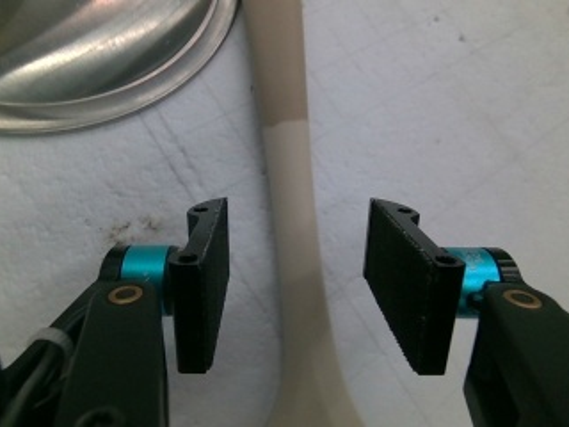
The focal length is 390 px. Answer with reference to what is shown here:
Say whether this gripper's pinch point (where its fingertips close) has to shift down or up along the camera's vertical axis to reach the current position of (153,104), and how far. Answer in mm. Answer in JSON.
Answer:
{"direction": "up", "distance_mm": 45}

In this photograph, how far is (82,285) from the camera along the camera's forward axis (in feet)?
0.355

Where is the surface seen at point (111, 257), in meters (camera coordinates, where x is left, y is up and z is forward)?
(0.037, -0.009, 0.079)

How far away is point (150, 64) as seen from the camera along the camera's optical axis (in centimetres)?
13.2

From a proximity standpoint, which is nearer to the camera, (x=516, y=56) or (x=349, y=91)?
(x=349, y=91)

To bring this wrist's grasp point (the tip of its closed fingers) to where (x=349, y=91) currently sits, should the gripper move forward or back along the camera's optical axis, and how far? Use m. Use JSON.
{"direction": "forward", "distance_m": 0.040}

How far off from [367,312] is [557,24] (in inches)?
7.15

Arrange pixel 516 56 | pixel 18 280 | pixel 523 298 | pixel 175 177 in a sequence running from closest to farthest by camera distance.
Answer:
pixel 523 298 < pixel 18 280 < pixel 175 177 < pixel 516 56

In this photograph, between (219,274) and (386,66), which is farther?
(386,66)

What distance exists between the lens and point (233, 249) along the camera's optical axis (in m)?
0.123

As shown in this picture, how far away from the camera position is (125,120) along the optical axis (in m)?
0.125

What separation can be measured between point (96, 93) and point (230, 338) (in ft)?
0.294

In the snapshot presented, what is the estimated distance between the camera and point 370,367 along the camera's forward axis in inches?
4.91

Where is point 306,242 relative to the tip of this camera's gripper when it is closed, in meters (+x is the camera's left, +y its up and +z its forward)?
(-0.004, -0.002, 0.015)

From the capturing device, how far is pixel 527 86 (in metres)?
0.181

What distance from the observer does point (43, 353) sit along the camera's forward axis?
5.8cm

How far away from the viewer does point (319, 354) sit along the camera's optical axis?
0.119 meters

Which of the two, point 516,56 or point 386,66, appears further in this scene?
point 516,56

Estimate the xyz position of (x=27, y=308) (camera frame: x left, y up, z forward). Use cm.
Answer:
(7.1, -2.6, 10.2)

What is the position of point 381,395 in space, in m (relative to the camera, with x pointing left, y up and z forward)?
(-0.030, -0.057, 0.123)

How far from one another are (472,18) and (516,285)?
15.9 centimetres

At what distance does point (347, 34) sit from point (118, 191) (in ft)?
0.368

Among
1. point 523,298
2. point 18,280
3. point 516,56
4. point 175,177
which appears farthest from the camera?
point 516,56

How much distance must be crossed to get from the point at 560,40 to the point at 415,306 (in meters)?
0.194

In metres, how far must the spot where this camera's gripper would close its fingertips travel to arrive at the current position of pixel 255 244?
0.017

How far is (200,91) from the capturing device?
0.136 metres

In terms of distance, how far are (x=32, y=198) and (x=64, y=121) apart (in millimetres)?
26
